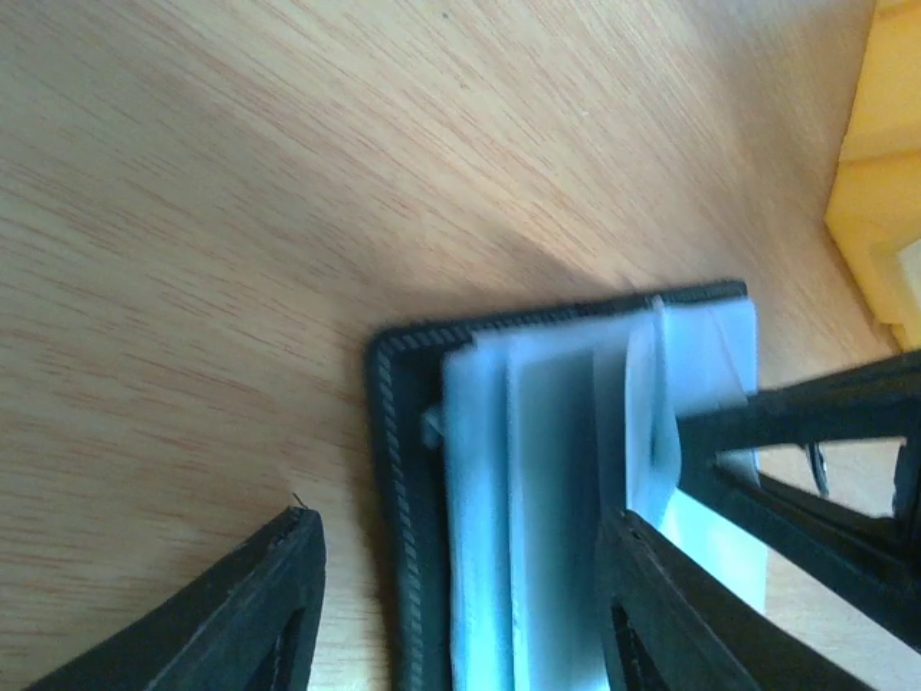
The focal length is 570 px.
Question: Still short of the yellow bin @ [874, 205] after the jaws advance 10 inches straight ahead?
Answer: no

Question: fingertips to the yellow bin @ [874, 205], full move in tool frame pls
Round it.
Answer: The gripper should go 18 centimeters right, 2 centimeters up and 17 centimeters forward.

